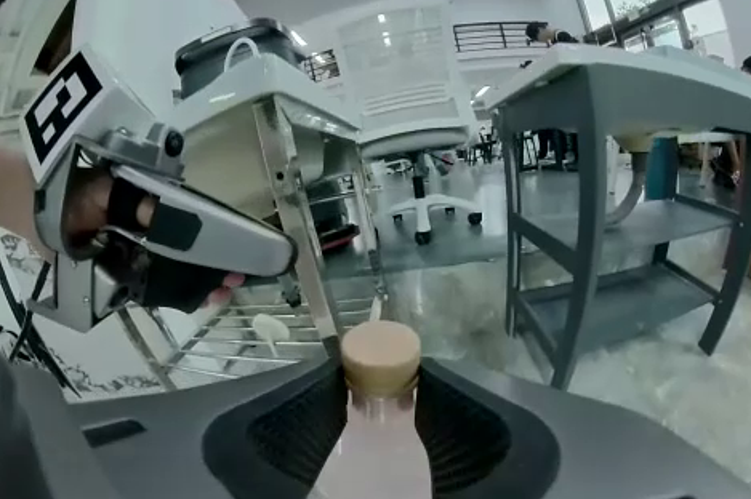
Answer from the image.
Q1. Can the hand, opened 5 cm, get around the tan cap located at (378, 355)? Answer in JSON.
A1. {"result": true}

